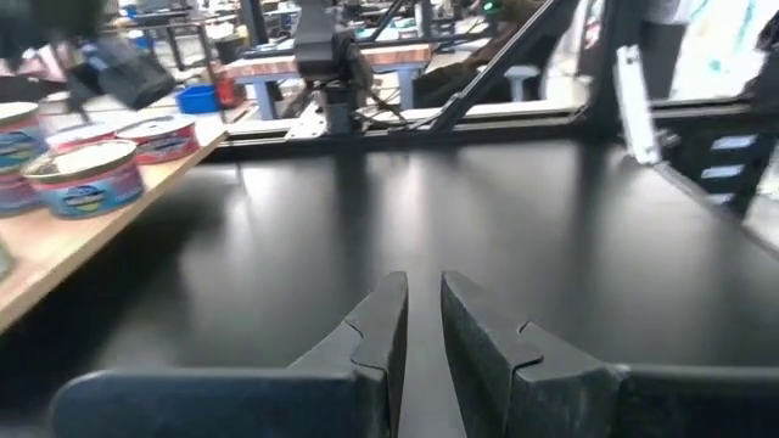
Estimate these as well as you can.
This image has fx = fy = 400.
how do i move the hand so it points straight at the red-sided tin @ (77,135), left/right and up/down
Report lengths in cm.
32.3 cm left; 0.5 cm up
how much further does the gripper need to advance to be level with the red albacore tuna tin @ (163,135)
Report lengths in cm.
approx. 34.7 cm
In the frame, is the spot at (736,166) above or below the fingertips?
above
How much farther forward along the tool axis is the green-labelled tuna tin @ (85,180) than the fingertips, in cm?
approx. 22.2 cm
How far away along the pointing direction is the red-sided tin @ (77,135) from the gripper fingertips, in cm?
approx. 29.5 cm
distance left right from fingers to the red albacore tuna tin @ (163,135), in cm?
26.7 cm left
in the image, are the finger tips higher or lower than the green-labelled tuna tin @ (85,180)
lower
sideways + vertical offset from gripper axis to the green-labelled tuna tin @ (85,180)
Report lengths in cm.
26.8 cm left; 2.3 cm down
